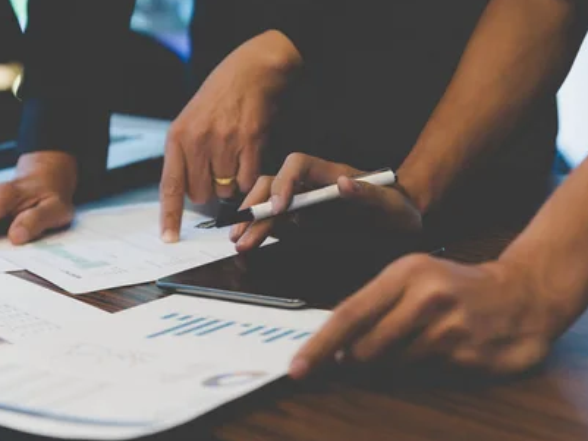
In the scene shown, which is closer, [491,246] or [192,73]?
[491,246]

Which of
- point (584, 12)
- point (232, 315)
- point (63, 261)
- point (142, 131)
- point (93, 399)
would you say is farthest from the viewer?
point (142, 131)

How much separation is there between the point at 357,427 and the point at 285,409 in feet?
0.16

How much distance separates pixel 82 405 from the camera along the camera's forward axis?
1.78ft

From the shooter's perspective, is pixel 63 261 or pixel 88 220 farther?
pixel 88 220

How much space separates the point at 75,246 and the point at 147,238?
80mm

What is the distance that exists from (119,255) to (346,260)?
0.24 metres

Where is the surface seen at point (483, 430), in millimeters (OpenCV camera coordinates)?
(115, 127, 546)

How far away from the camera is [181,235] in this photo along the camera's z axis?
3.33 feet

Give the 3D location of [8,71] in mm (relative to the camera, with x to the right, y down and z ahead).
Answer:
(-485, -254, 1503)

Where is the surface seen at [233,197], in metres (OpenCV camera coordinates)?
(-0.07, -0.03, 1.09)

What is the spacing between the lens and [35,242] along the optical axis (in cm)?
99

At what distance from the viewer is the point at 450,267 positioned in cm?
61

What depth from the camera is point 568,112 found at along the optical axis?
89.1 inches

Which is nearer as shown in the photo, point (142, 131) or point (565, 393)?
point (565, 393)

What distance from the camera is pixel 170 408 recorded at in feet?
1.74

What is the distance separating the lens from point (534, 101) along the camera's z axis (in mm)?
1098

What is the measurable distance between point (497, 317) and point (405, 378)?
76 mm

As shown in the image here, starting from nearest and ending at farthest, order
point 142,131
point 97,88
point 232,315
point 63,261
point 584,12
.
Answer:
1. point 232,315
2. point 63,261
3. point 584,12
4. point 97,88
5. point 142,131

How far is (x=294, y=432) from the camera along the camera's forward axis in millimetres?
537

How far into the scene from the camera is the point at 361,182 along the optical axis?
2.93 feet

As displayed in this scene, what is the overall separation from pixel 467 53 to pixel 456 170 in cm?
15

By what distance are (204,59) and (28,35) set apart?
0.27 meters
